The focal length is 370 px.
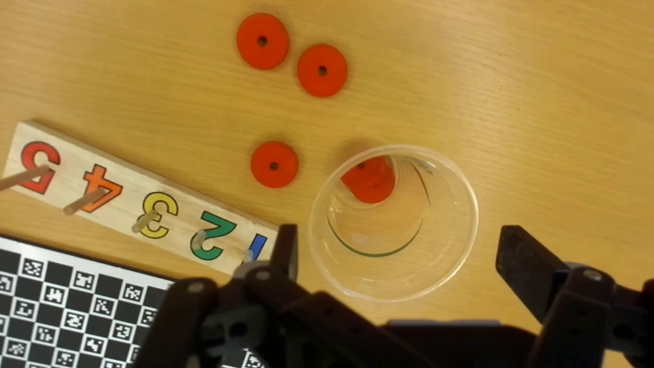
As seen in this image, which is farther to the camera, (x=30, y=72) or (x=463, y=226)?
(x=463, y=226)

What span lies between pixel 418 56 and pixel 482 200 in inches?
5.24

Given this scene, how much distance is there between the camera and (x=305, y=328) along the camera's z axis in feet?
0.287

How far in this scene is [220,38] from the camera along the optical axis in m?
0.267

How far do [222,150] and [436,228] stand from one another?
192 millimetres

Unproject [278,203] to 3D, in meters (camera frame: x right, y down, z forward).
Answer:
(-0.041, 0.014, 0.311)

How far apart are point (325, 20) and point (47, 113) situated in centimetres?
21.5

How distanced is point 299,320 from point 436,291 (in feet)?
0.950

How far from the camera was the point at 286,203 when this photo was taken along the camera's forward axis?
1.020ft

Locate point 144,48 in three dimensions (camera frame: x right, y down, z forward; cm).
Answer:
(-13.1, -9.8, 26.6)

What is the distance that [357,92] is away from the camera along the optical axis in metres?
0.284

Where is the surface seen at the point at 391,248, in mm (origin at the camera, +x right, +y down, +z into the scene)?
(55, 54, 331)

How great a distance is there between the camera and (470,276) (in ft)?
1.135

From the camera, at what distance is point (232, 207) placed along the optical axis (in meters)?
0.309

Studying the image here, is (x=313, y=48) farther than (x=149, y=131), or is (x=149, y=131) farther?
(x=149, y=131)

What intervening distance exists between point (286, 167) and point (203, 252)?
0.334 ft

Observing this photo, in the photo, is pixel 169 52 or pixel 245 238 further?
pixel 245 238

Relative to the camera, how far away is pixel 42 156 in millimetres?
276

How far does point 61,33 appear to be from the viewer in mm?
259

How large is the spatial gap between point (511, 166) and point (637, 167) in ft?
0.358

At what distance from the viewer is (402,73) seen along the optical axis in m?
0.281
